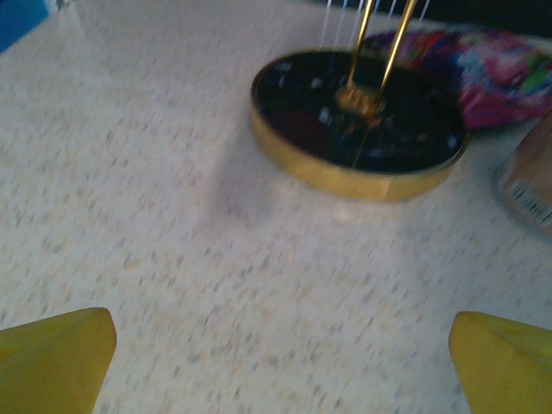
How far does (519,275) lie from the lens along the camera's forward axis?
0.183m

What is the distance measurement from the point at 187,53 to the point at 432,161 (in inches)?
8.96

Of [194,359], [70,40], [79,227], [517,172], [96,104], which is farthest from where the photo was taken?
[70,40]

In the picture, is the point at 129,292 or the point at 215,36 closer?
the point at 129,292

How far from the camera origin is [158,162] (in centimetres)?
21.2

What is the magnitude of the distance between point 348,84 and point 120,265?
19.4 cm

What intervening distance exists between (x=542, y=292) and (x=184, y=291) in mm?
188

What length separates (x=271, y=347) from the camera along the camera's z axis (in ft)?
0.485

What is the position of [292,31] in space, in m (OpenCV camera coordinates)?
(0.017, -0.181, 0.345)

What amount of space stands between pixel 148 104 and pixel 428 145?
0.649 feet

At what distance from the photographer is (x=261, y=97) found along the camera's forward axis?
23.0cm

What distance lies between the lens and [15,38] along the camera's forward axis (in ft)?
1.038

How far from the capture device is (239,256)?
0.573 ft

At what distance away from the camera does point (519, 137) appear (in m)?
0.266

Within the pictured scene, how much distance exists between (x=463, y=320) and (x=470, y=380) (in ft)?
0.047

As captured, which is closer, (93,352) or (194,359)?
(93,352)

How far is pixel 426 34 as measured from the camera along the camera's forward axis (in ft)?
0.938

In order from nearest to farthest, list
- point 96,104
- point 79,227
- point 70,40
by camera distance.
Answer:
point 79,227 → point 96,104 → point 70,40

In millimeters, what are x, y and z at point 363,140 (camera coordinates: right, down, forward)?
(55, -42, 211)

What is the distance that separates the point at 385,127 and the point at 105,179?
0.179 m

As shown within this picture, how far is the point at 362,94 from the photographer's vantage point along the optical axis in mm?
242

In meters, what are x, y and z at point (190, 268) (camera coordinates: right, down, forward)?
(-0.043, 0.031, 0.168)

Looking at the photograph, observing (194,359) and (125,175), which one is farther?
(125,175)
